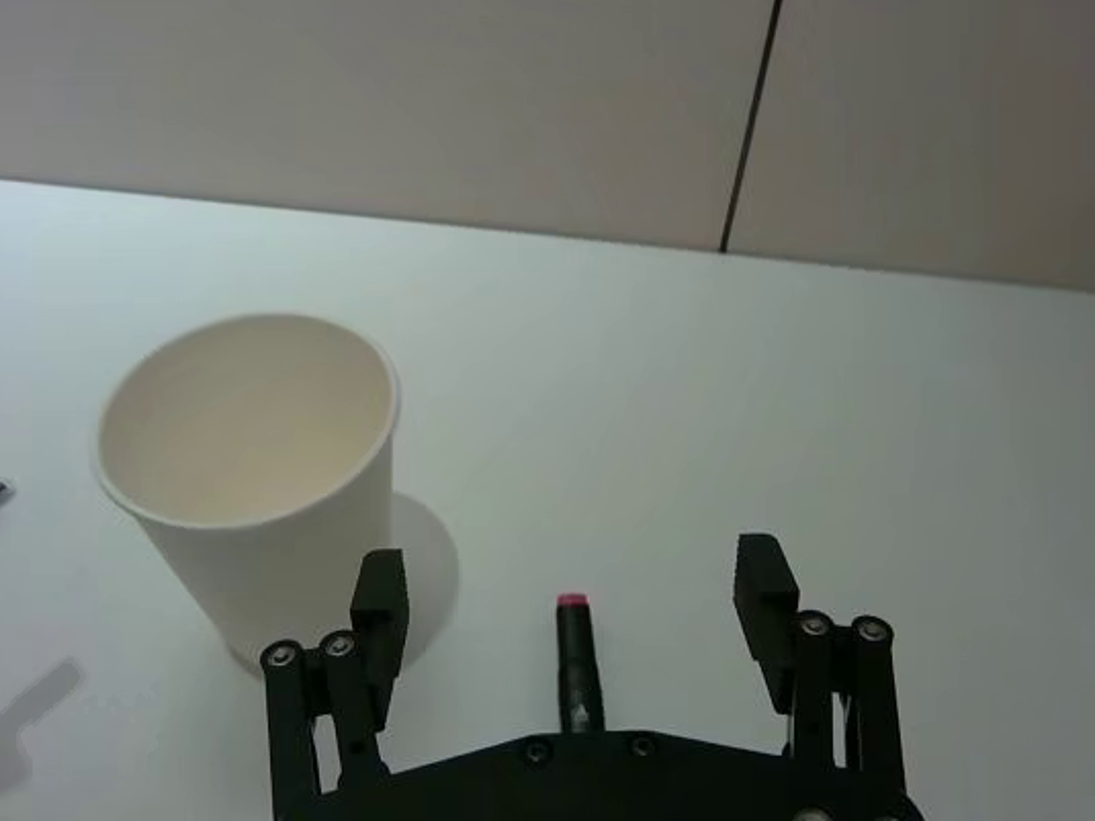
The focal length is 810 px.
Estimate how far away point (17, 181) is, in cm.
53.7
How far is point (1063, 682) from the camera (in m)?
0.320
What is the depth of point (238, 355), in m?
0.277
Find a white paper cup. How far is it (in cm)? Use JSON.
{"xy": [244, 443], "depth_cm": 29.2}
